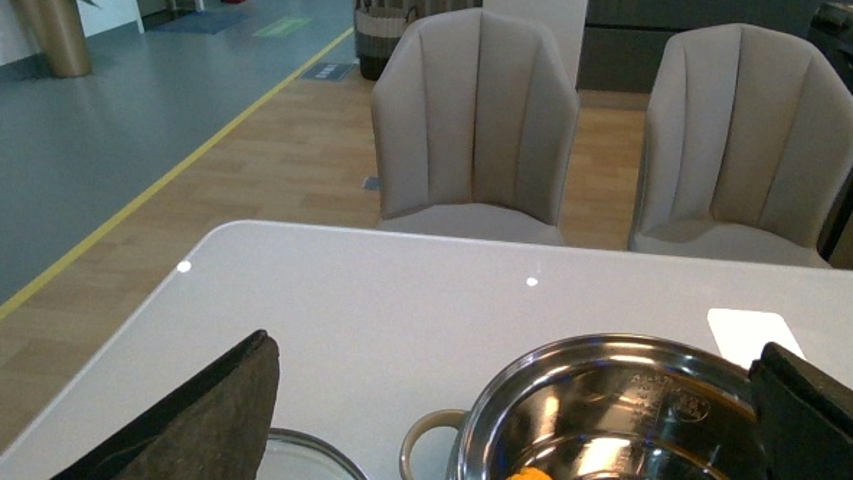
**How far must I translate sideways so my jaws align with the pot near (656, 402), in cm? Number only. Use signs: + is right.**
+13.2

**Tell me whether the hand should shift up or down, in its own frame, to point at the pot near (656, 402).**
down

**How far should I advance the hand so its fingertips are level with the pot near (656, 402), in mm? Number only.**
216

